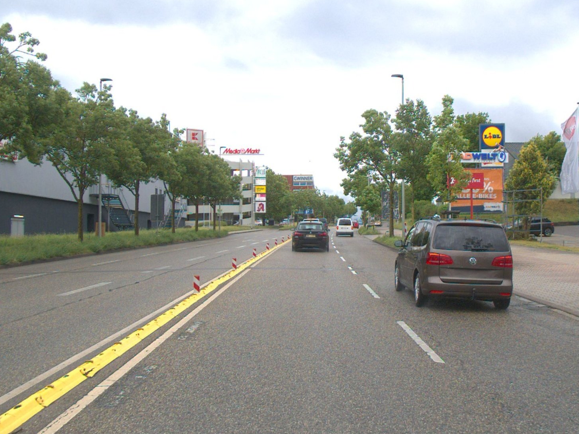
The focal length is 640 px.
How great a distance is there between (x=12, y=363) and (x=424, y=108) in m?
30.4

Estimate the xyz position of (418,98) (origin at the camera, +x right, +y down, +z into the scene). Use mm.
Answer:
(7116, -6192, 34940)

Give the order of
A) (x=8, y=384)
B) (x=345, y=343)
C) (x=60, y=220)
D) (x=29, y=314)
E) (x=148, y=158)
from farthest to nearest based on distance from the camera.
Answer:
(x=60, y=220)
(x=148, y=158)
(x=29, y=314)
(x=345, y=343)
(x=8, y=384)

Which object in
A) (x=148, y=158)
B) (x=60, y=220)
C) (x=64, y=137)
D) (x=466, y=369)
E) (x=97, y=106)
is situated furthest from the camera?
(x=60, y=220)

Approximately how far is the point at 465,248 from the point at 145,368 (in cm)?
619

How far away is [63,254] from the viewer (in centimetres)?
2997

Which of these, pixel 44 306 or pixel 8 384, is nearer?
pixel 8 384

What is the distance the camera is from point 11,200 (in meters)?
54.7

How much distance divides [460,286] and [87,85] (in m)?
30.3

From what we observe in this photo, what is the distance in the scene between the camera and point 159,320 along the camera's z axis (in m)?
9.38

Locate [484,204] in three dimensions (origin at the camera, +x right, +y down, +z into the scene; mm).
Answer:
(17856, -1077, 57937)

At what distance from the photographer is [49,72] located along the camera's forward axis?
28.3 meters

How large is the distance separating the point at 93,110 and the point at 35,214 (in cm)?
2470

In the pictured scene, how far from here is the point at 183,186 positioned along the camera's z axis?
188ft

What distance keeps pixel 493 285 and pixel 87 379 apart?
22.9 feet

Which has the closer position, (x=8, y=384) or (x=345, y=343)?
(x=8, y=384)

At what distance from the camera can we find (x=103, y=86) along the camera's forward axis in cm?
3838

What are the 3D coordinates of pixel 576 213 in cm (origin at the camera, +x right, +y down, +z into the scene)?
(3011, -35, 6604)

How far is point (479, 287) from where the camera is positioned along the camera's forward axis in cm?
1058

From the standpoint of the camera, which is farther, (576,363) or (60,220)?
(60,220)

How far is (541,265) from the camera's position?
19.4 m

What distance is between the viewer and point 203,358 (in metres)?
7.08

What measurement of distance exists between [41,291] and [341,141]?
1272 inches
